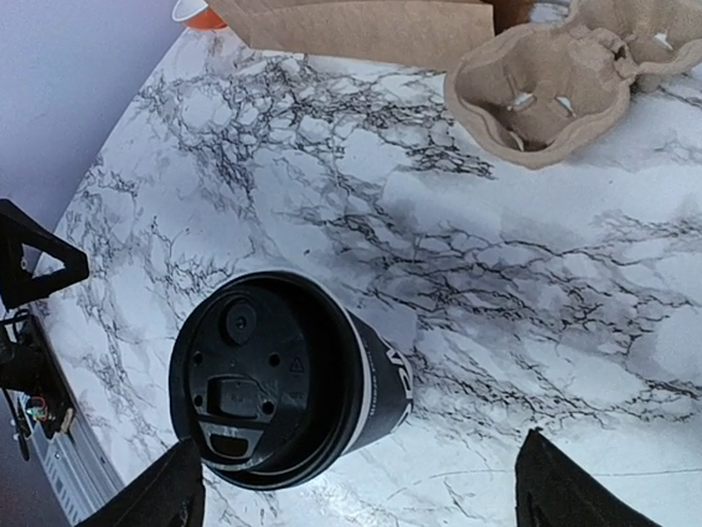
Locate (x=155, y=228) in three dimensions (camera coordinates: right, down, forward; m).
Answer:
(-0.204, -0.035, 0.416)

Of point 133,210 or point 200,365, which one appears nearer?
point 200,365

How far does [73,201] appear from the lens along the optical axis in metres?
0.55

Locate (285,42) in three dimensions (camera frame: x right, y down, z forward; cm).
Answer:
(-6.8, -22.6, 39.6)

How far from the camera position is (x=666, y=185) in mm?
214

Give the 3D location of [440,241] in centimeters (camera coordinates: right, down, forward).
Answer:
(5.8, -1.4, 27.3)

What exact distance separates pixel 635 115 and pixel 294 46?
12.73 inches

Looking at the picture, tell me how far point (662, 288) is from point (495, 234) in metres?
0.11

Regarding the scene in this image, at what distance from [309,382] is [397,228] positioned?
0.17 metres

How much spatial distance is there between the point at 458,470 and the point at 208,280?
24.8cm

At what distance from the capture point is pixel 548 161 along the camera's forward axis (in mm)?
213

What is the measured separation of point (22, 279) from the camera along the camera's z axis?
0.21 meters

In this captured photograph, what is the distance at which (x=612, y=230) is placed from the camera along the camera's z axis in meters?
0.22

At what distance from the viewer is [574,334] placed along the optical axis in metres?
0.22

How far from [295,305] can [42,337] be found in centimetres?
51.3

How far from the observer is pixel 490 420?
0.22 metres

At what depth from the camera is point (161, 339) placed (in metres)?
0.36

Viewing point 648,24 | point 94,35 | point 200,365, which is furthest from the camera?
point 94,35

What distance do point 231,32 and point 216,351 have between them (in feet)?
1.59

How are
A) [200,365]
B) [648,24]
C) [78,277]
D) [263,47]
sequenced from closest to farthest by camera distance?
1. [200,365]
2. [78,277]
3. [648,24]
4. [263,47]

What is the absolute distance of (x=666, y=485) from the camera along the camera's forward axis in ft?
0.54

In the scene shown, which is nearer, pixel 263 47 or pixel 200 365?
pixel 200 365
